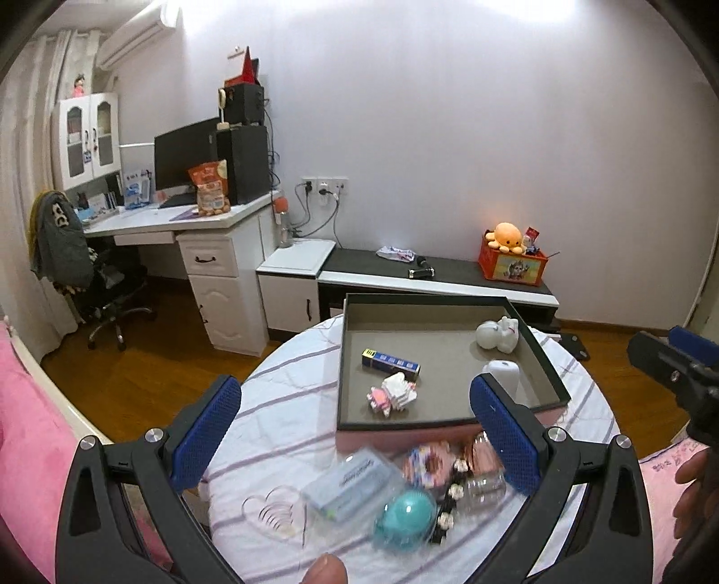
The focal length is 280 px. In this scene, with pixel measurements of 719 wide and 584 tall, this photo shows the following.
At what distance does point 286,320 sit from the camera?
1.380m

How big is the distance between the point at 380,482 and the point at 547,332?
51.35 inches

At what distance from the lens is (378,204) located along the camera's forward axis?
1.376 m

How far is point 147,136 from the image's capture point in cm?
129.7

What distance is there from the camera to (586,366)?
1.189 meters

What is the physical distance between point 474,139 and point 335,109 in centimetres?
70.6

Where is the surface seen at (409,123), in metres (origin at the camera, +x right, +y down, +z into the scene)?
(0.274, -0.830, 1.131)

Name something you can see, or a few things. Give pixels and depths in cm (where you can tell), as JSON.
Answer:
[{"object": "orange toy box", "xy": [512, 261], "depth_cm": 117.2}, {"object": "white desk", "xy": [180, 226], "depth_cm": 99.6}, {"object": "teal ball", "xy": [407, 517], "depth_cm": 18.2}, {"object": "dark-rimmed grey tray", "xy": [432, 299], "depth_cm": 44.1}, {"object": "low cabinet", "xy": [457, 274], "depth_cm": 129.0}, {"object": "office chair", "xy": [104, 297]}]

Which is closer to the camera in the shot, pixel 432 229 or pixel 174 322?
pixel 432 229

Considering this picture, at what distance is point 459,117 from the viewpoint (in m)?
1.067

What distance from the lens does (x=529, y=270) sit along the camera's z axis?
1179 millimetres

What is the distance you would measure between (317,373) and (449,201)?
1.229 metres

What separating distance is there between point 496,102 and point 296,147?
1.055 metres

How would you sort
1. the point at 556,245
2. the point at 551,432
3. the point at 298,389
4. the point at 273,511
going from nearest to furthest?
1. the point at 551,432
2. the point at 273,511
3. the point at 298,389
4. the point at 556,245

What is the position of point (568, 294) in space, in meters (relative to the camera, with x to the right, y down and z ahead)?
(1.408, -0.005, 1.408)

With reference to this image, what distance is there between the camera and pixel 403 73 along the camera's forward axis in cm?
99.4

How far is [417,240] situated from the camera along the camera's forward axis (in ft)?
4.717

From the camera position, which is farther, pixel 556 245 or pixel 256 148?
pixel 556 245
